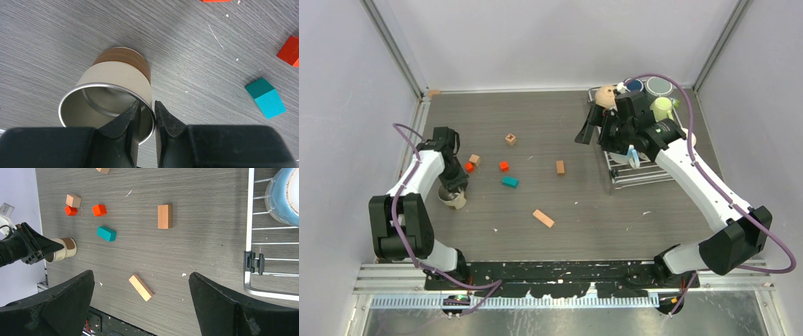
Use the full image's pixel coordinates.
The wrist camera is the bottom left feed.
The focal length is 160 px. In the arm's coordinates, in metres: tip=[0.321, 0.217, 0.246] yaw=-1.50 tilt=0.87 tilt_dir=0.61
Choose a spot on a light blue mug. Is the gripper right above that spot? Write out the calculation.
Light blue mug: pixel (288, 192)
Where the gripper would land: (199, 249)
Gap right in the image ≈ 0.113 m
Gap up in the image ≈ 0.078 m
Image right, in the arm's axes = (cos(yaw), sin(yaw)) = (cos(-1.50), sin(-1.50)) = (0.071, -0.997)
Image up, in the arm's axes = (-sin(yaw), cos(yaw)) = (0.997, 0.071)
Move = gap right × image right + gap up × image up = 0.113 × (0.071, -0.997) + 0.078 × (0.997, 0.071) = (0.086, -0.107) m
New position = tip + move = (0.321, 0.217) + (0.086, -0.107) = (0.407, 0.110) m
Distance to move = √(0.086² + (-0.107)²) = 0.137 m
Lined up (within 0.02 m)? 0.137 ≥ 0.02, so no
